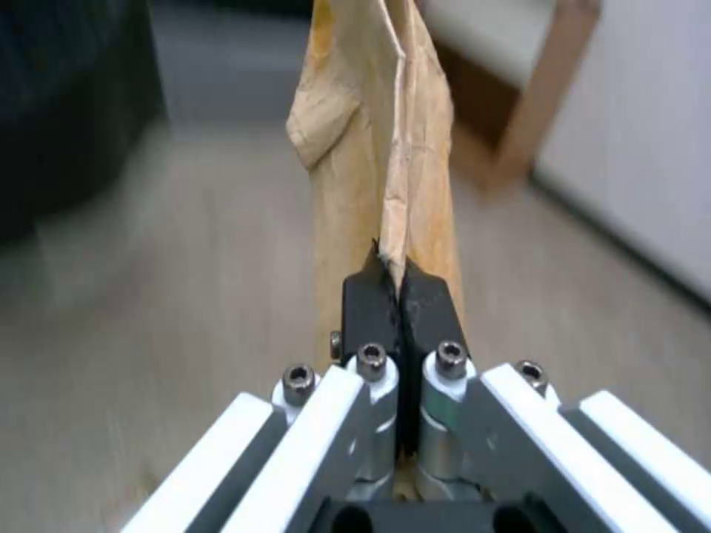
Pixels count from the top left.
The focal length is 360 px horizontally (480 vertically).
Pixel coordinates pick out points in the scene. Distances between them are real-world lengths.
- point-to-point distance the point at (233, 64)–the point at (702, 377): 1.131 metres
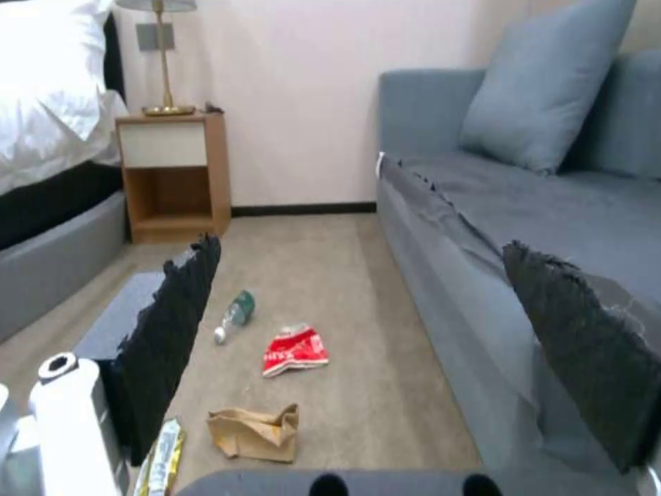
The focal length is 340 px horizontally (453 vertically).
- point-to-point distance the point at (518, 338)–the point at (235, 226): 1.528 metres
